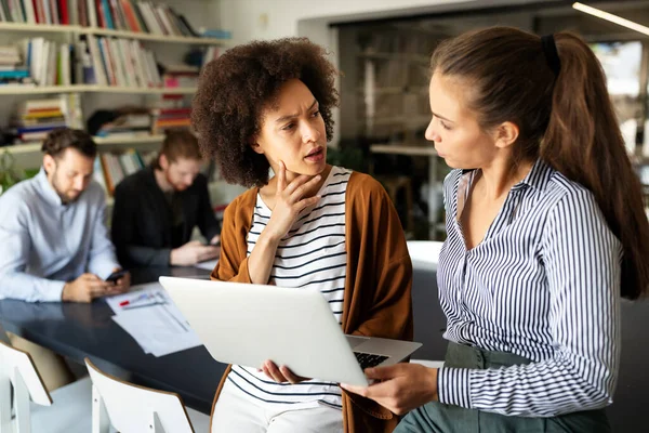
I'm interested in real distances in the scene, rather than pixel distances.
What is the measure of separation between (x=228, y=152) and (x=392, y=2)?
2.86 metres

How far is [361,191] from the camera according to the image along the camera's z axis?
4.76 feet

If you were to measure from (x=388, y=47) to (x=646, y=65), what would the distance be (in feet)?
5.77

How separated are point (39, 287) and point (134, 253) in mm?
653

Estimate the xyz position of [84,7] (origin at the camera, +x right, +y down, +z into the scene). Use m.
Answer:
(-1.55, -1.36, 4.07)

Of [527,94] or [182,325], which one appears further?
[182,325]

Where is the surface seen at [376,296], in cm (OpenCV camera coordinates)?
(12, 18, 145)

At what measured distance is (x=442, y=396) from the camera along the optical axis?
42.5 inches

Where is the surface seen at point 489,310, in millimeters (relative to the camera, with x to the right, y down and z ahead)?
(291, 165, 1107)

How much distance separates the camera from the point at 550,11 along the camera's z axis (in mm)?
3840

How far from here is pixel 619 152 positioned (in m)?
1.02

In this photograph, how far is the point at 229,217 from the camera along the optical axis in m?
1.58

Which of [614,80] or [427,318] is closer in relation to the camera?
[427,318]

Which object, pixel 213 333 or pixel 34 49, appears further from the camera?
pixel 34 49

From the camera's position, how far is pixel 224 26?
5113 mm

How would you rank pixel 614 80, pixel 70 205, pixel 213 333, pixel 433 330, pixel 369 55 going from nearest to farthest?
pixel 213 333 < pixel 433 330 < pixel 70 205 < pixel 614 80 < pixel 369 55

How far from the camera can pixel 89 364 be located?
1593 mm

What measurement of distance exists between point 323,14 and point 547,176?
11.8 ft

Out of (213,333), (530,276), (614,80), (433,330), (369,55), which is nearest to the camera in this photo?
(530,276)

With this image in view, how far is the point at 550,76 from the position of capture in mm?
1039

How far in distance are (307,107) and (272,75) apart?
0.11 metres

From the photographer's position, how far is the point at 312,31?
468 cm

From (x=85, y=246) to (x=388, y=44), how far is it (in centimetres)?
279
